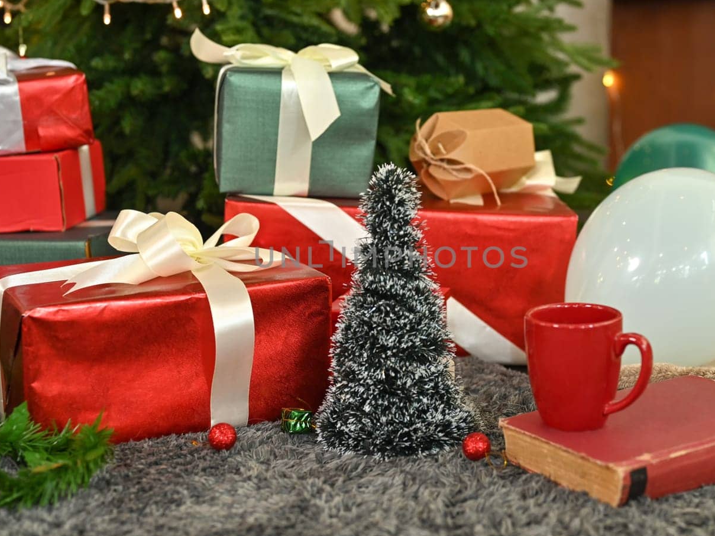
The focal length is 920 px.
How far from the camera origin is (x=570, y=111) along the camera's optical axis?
2.83 m

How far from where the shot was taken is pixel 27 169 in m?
1.29

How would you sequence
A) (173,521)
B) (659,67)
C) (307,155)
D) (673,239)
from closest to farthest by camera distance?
(173,521), (673,239), (307,155), (659,67)

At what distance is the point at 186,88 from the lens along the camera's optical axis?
1.66 meters

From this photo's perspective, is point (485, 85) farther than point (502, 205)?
Yes

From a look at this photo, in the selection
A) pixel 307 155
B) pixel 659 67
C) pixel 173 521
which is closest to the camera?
pixel 173 521

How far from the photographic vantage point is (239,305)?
3.13 ft

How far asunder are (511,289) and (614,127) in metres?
1.85

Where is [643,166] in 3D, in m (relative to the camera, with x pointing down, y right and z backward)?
(-0.24, 0.67, -2.12)

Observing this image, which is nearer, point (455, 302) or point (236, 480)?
point (236, 480)

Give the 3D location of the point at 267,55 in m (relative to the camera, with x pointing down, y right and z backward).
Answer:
(-0.29, -0.12, -1.23)

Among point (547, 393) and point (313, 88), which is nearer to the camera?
point (547, 393)

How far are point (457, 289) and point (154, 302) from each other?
0.46m

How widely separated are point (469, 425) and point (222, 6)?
0.86m

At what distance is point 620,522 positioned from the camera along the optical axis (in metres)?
0.76

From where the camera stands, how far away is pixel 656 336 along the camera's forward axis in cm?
105

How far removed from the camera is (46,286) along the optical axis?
982 mm

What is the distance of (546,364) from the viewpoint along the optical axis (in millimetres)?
829

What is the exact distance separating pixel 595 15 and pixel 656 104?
0.34m

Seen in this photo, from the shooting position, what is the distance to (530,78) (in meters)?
1.73

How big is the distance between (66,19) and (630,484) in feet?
4.30

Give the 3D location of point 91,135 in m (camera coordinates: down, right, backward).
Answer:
(-0.20, -0.39, -1.36)

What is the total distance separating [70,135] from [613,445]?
88 centimetres
